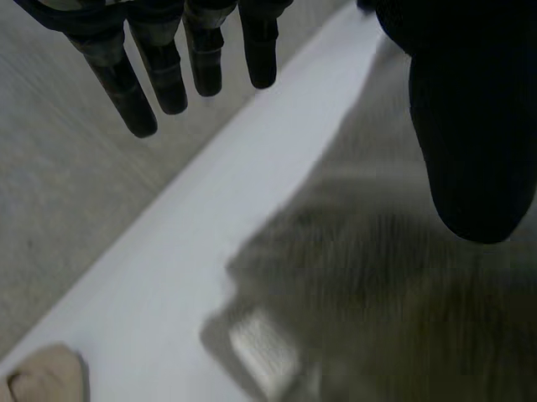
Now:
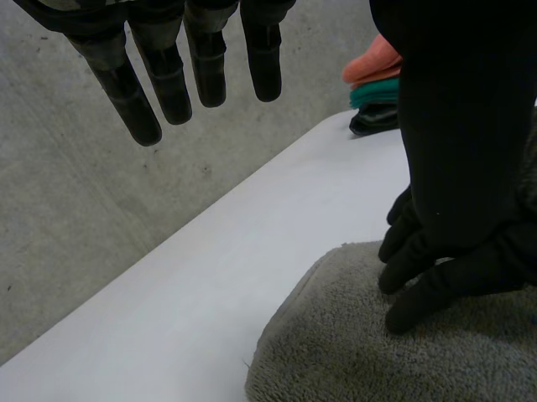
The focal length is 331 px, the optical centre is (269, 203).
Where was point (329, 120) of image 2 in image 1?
[336, 17]
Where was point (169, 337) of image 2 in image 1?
[174, 260]
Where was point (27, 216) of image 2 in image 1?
[27, 171]
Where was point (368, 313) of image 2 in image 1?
moved
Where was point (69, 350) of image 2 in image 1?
[92, 292]
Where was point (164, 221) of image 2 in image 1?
[171, 158]
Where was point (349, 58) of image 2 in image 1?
out of view
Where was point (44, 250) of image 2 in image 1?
[55, 204]
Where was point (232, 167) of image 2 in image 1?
[233, 90]
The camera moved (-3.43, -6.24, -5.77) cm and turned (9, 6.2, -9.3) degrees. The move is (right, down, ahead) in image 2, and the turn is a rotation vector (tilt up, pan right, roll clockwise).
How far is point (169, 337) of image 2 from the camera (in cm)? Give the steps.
Match in image 1: (174, 260)
Lens distortion: small
Without the rotation = (174, 260) rotated by (-9, -6.2, 9.3) degrees = (116, 298)
Disparity in x = 116 - 169 = -53 px
Pixels from centre = 116 - 269 = -153 px
Depth = (focal length * move right - pixels from centre * move ahead) / disparity = (331 * (-3.43) - (-153) * (-5.77)) / (-53) = (-1135.33 - 882.81) / (-53) = -2018.14 / (-53) = 38.1 cm
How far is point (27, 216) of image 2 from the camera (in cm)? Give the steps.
Match in image 1: (27, 171)
Lens distortion: small
Without the rotation = (27, 171) rotated by (-9, -6.2, 9.3) degrees = (-24, 178)
Disparity in x = -24 - 27 = -51 px
Pixels from centre = -24 - 269 = -293 px
Depth = (focal length * move right - pixels from centre * move ahead) / disparity = (331 * (-3.43) - (-293) * (-5.77)) / (-51) = (-1135.33 - 1690.61) / (-51) = -2825.94 / (-51) = 55.4 cm
